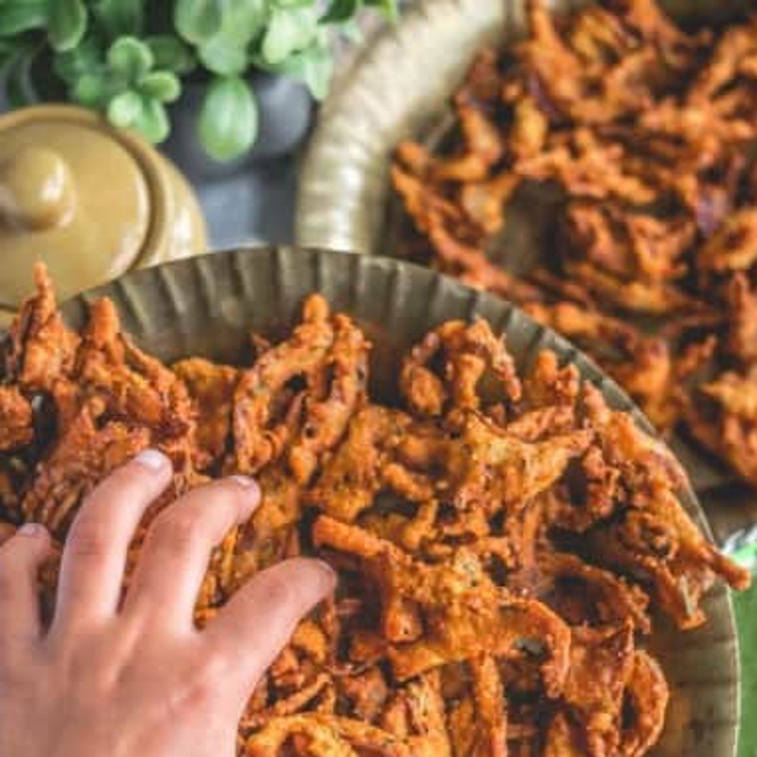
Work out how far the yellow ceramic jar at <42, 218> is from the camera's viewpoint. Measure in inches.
20.2 inches
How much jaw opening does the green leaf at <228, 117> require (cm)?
1.8 centimeters
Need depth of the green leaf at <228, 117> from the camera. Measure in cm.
57.0 centimeters
